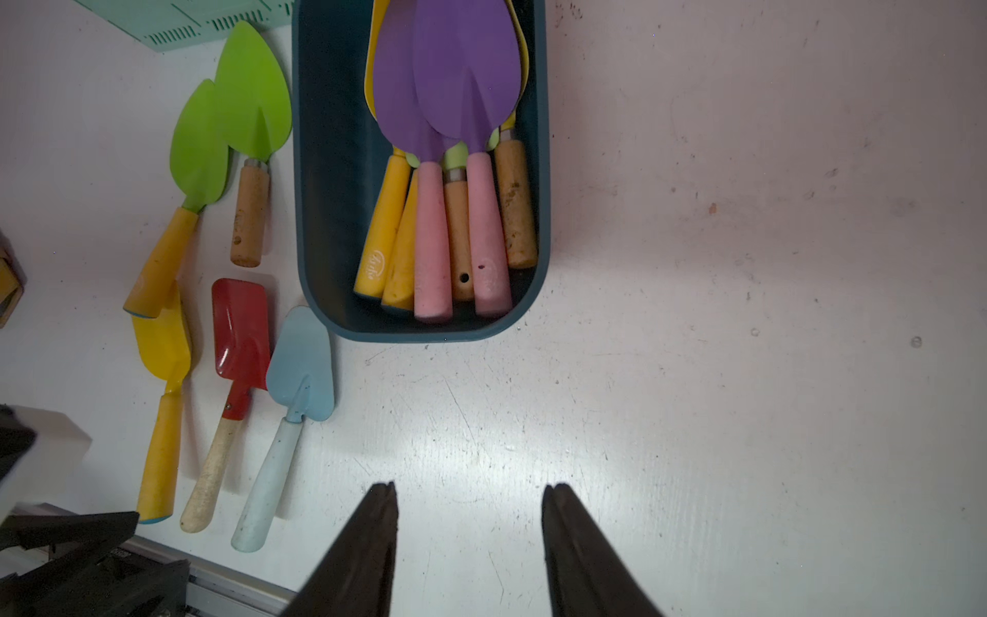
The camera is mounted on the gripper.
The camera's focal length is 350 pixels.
**Question:** Which should be considered farther from the gripper's fingertips, the pale blue shovel located at (299, 371) or the pink handle located at (491, 286)? Answer in JSON.
**Answer:** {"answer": "pale blue shovel"}

**Question:** which way do i move the gripper sideways to get away from the purple shovel located at (464, 41)? Answer in JSON.
**Answer:** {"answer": "right"}

**Question:** in the image, relative to the dark teal storage box located at (341, 144), is the pink handle located at (491, 286) left or right? Answer in JSON.
**Answer:** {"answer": "right"}

**Question:** Up or down: where is the pink handle located at (491, 286) in the image relative to the purple shovel located at (464, 41)? Answer in JSON.
**Answer:** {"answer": "down"}

